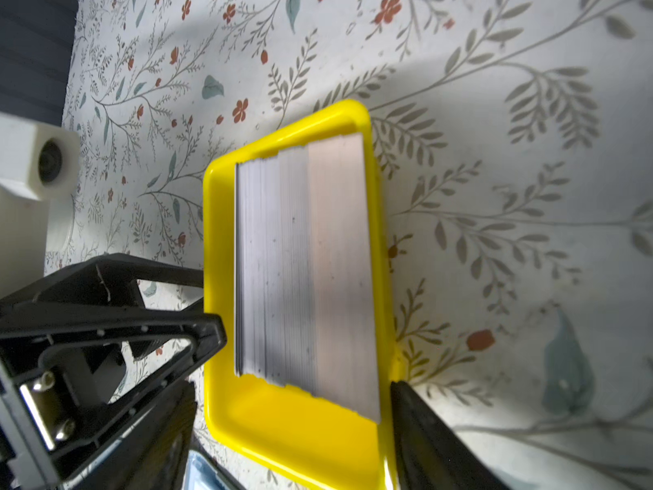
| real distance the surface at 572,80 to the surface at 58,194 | 21.0cm |
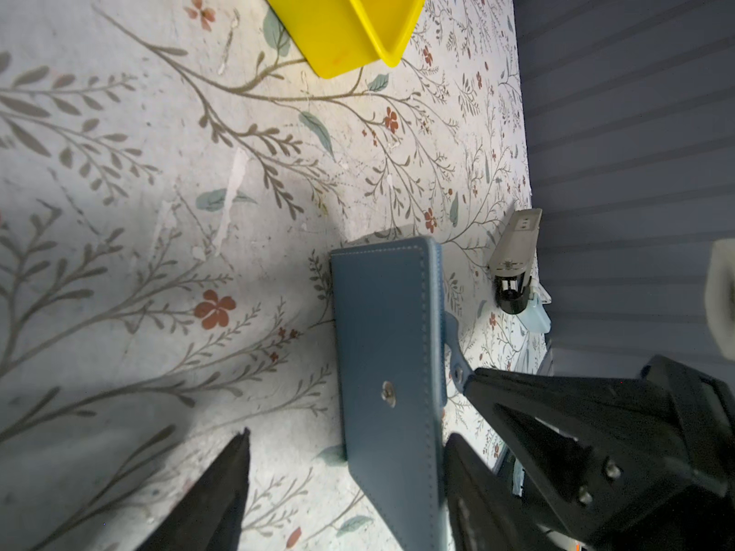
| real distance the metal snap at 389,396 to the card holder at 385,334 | 2.2cm |
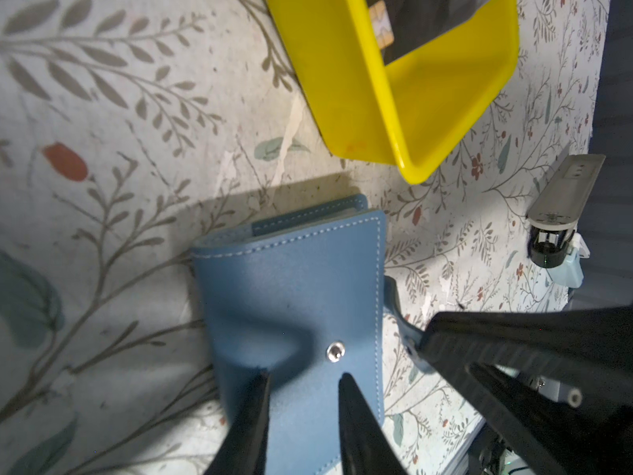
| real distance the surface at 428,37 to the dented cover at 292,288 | 8.3cm |
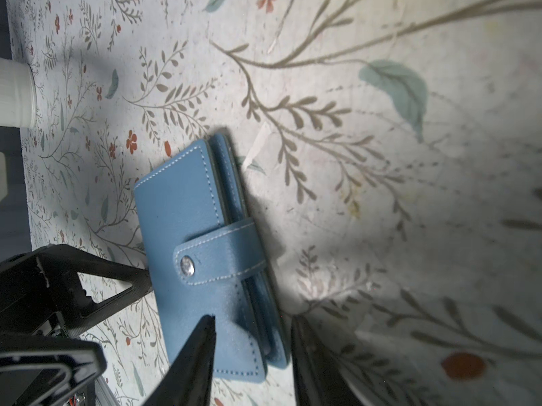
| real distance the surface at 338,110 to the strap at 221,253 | 6.8cm |
